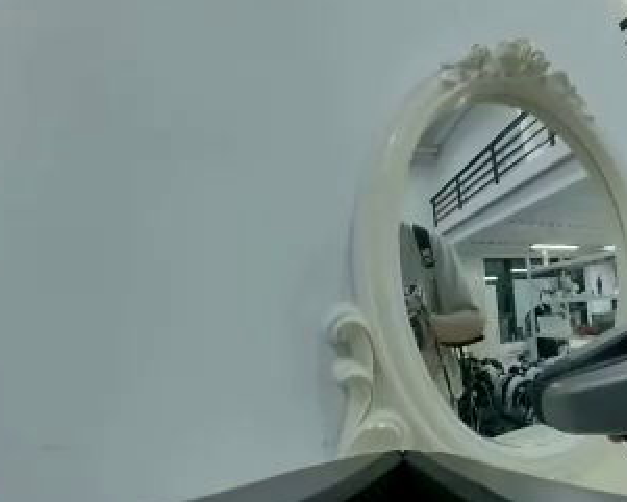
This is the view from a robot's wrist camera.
From the viewpoint of this photo, point (244,157) is 43.0 centimetres away.
Point (559,96) is at a depth of 41.1 centimetres.
Depth-wise, point (361,115) exceeds point (411,469) by 35.8 centimetres.
The picture puts point (221,371) at a depth of 38.1 centimetres.
